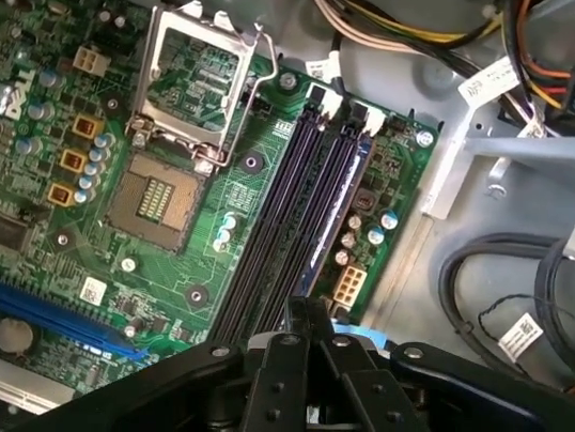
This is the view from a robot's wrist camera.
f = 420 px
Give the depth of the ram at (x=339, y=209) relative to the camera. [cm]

18.4 cm

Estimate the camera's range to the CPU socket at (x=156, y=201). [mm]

214 mm

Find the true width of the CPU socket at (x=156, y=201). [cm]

4.1 cm

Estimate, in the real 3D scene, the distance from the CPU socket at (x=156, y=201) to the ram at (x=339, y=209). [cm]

9.3 cm

